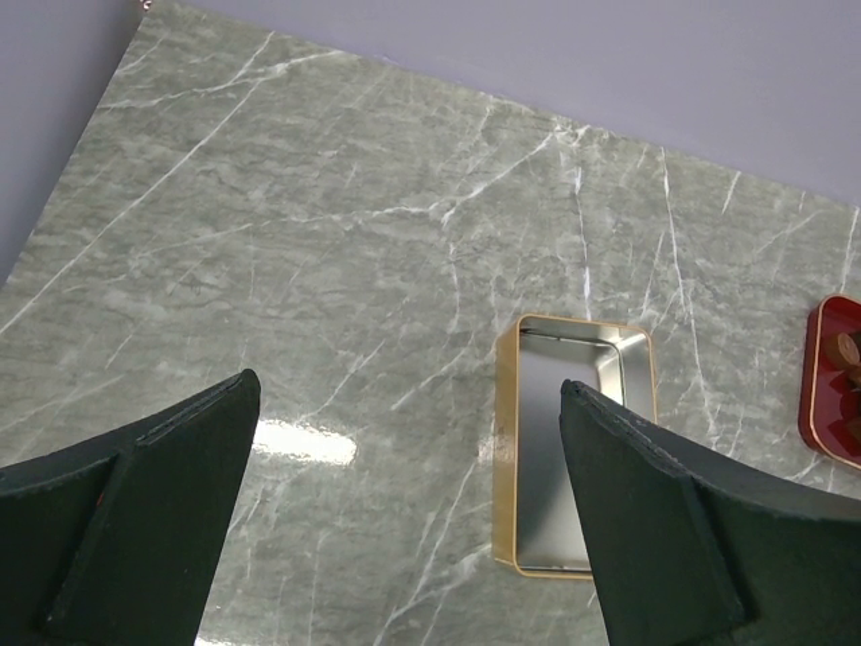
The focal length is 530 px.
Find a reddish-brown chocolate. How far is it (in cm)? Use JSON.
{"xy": [841, 350], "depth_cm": 50.0}
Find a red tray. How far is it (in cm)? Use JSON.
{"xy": [829, 404], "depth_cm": 49.5}
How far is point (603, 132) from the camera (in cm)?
55.1
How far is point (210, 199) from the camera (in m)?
0.45
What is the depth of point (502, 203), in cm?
50.0
